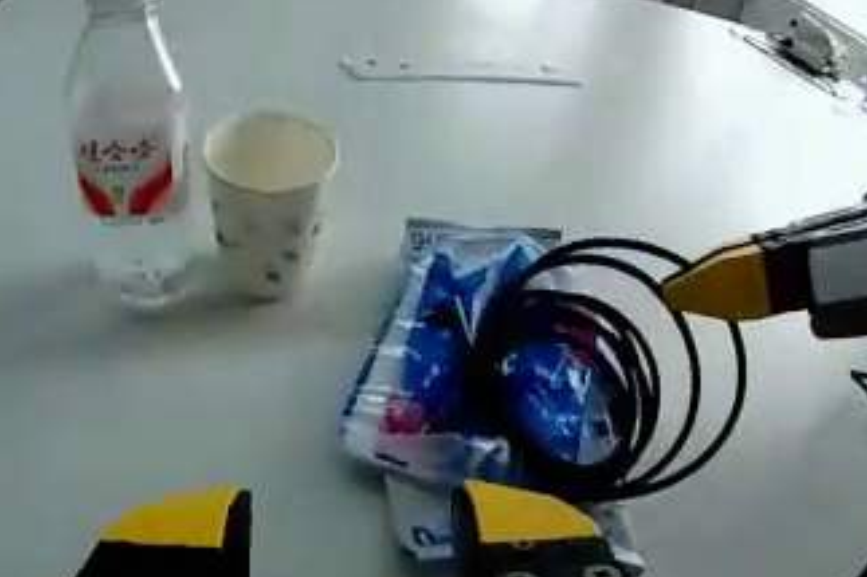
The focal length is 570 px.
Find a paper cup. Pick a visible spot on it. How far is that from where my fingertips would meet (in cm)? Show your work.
Where the fingertips would meet: pixel (341, 461), depth: about 12.4 cm
Paper cup: pixel (267, 159), depth: about 30.4 cm
Forward = object depth - fingertip depth = 30.4 - 12.4 = 18.0 cm
Right of the fingertips: about -4.4 cm
Down from the fingertips: about -9.5 cm
Straight-line distance = sqrt(forward^2 + right^2 + down^2) = sqrt(18.0^2 + (-4.4)^2 + (-9.5)^2) = 20.8 cm
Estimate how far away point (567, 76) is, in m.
0.640
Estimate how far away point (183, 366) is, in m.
0.262
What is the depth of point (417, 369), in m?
0.253
